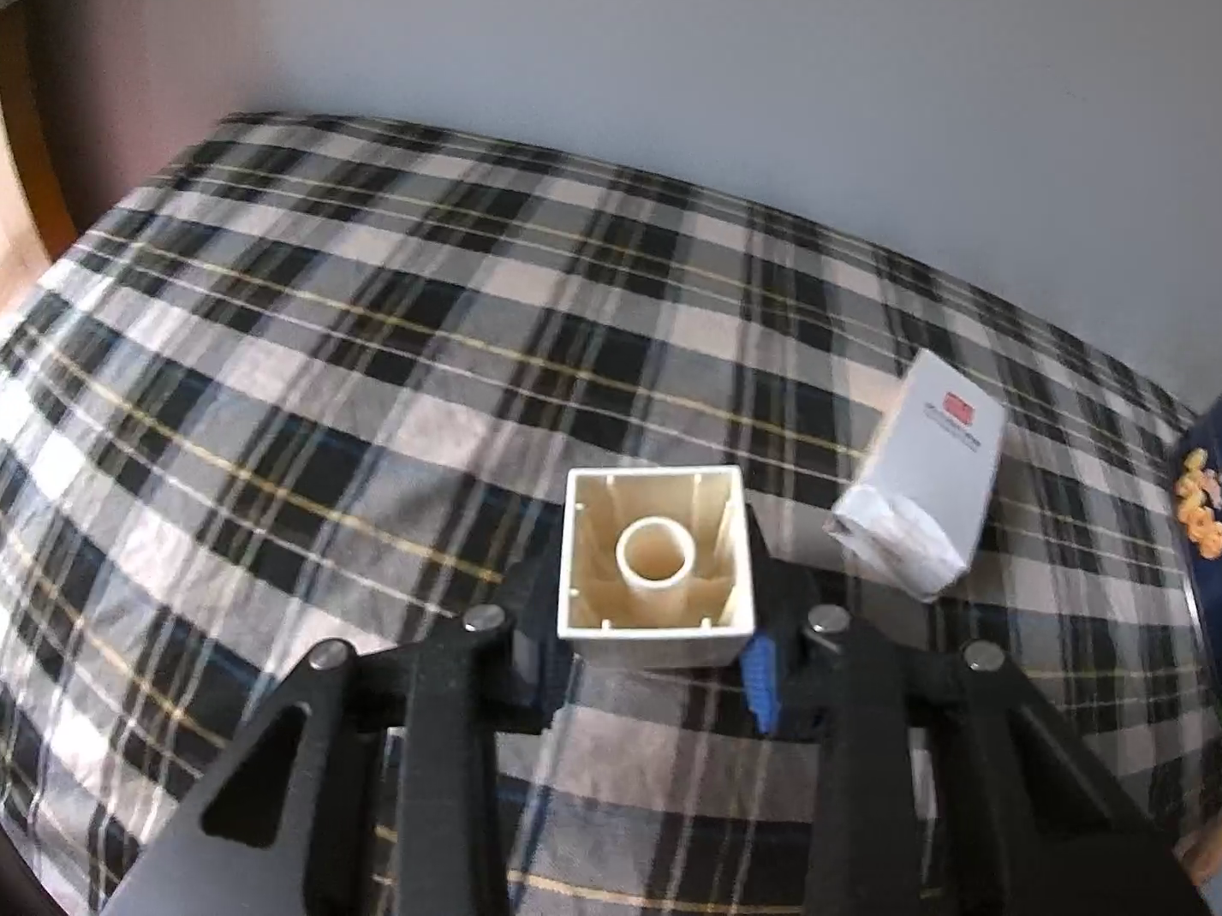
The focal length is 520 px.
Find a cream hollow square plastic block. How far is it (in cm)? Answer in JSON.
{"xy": [654, 543], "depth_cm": 9.1}
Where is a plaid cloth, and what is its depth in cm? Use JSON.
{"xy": [293, 403], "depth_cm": 13.1}
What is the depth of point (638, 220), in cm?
22.6
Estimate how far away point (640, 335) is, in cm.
18.0
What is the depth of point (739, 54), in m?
0.213
